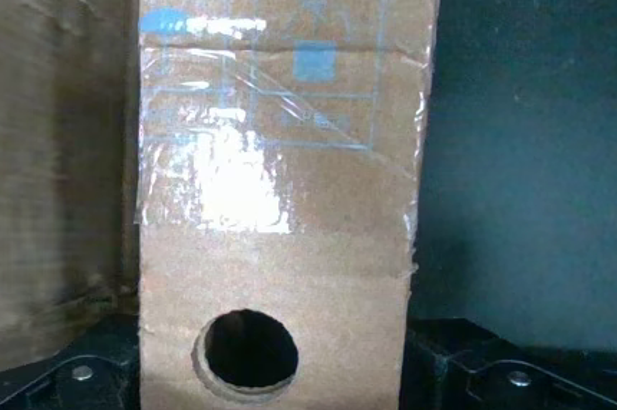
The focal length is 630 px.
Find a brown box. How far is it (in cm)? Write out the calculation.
Pixel: (289, 12)
Endpoints: (140, 244), (410, 247)
Apparent size = sqrt((410 - 140)^2 + (247 - 244)^2) = 270 px
Physical size: about 5.3 cm
Distance from the camera = focal length * physical size / apparent size = 630 * 5.3 / 270 = 12.4 cm
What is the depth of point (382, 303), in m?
0.122
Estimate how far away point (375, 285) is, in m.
0.122
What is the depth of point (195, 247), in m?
0.125
